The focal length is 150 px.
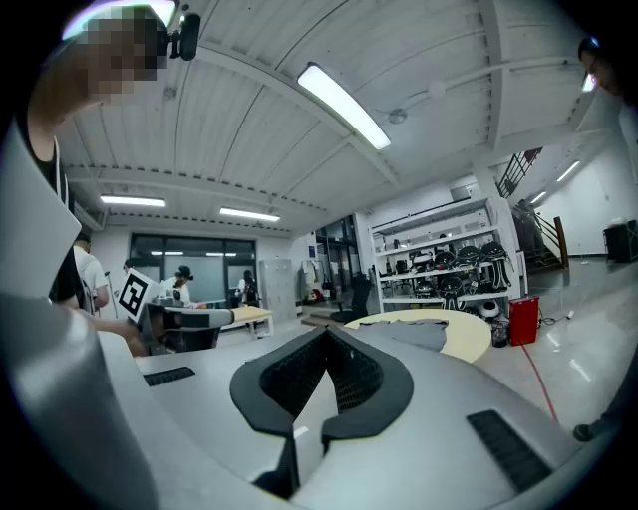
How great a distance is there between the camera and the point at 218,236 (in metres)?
3.714

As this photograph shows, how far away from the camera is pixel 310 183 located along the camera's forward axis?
8.569 feet

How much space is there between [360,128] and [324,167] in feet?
3.607

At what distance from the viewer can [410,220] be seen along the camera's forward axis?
2.084m

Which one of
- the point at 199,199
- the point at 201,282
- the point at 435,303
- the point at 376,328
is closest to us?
the point at 376,328

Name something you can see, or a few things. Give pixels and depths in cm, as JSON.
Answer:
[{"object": "shirt", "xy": [416, 332], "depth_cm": 77.3}]

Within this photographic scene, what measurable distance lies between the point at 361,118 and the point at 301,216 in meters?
3.146

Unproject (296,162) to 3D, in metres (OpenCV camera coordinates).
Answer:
(-0.455, -1.385, 2.021)

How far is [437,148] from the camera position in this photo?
70.26 inches

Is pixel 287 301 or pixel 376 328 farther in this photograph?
pixel 287 301

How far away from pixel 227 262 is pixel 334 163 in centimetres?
383.3

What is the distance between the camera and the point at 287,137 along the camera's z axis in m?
1.545

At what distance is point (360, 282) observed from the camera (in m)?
2.662

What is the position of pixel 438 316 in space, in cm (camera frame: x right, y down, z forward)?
(84.0, 46.3, 94.0)

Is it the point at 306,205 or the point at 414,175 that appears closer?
the point at 414,175

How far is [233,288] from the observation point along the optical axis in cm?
382.6

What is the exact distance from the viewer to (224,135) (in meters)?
1.280

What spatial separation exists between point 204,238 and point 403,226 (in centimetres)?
493.5
